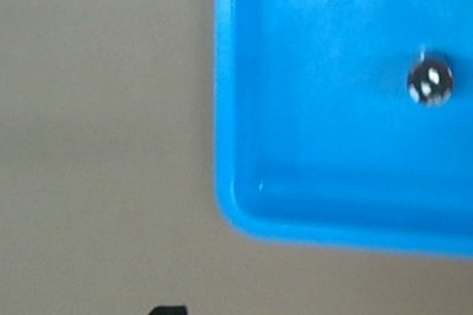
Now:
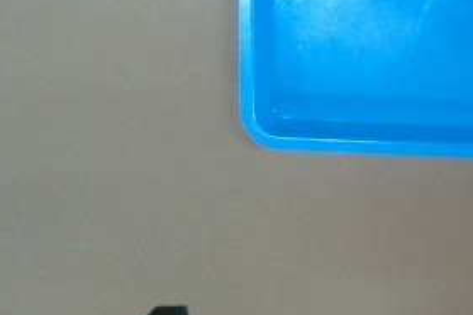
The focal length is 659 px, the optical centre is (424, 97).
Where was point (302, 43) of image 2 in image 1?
[296, 102]
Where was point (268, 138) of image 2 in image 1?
[250, 222]
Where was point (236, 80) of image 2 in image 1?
[211, 145]
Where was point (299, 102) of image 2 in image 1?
[290, 175]
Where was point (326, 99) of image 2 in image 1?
[325, 172]
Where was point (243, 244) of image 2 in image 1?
out of view
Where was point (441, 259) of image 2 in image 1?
out of view
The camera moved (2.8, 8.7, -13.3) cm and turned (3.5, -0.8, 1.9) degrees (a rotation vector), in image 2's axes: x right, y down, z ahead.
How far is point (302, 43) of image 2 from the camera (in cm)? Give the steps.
In image 1: (296, 102)
Lens distortion: small
Corrected for the turn = (296, 102) rotated by (-3.5, 0.8, -1.9) degrees = (306, 146)
Disparity in y = 146 - 43 = 103 px
Pixels from centre = 146 - 97 = 49 px
Depth = (focal length * move down - pixels from centre * move ahead) / disparity = (659 * 8.7 - 49 * (-13.3)) / 103 = (5733.3 - (-651.7)) / 103 = 6385 / 103 = 62.0 cm
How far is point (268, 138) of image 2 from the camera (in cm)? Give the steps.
In image 1: (250, 222)
Lens distortion: small
Corrected for the turn = (250, 222) rotated by (-3.5, 0.8, -1.9) degrees = (262, 269)
Disparity in y = 269 - 138 = 131 px
Pixels from centre = 269 - 97 = 172 px
Depth = (focal length * move down - pixels from centre * move ahead) / disparity = (659 * 8.7 - 172 * (-13.3)) / 131 = (5733.3 - (-2287.6)) / 131 = 8020.9 / 131 = 61.2 cm
